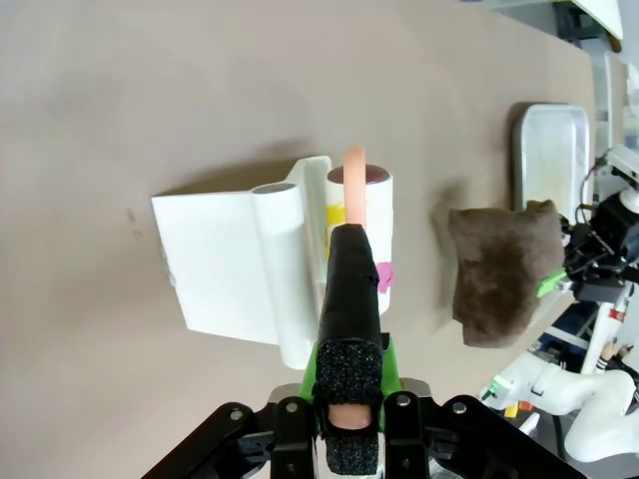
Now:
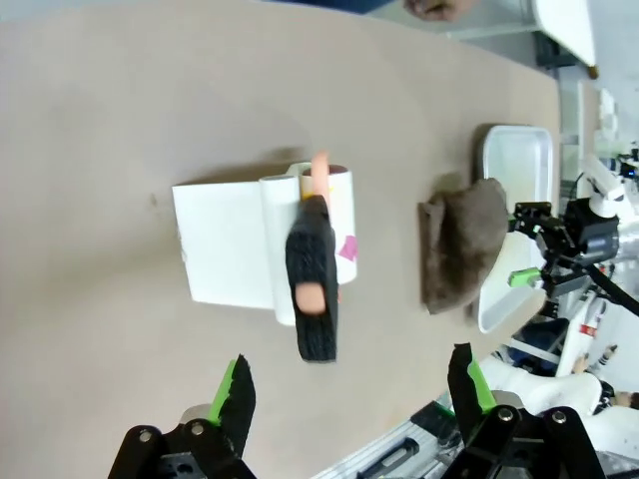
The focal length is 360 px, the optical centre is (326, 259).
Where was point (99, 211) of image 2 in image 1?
[68, 234]
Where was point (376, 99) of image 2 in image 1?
[399, 76]
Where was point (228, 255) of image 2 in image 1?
[221, 281]
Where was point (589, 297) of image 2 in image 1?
hidden
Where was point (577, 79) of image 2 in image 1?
[603, 52]
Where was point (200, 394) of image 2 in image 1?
hidden
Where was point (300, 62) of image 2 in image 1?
[303, 35]
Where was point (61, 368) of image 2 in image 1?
[49, 406]
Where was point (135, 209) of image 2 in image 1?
[109, 228]
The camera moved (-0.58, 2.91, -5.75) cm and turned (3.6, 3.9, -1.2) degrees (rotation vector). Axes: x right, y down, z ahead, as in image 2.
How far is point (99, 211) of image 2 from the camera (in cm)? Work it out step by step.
Match in image 1: (68, 234)
Lens distortion: too large to triangulate
Estimated depth: about 24.2 cm
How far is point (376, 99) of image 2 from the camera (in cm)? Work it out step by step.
Match in image 1: (399, 76)
Lens distortion: too large to triangulate
Estimated depth: about 37.6 cm
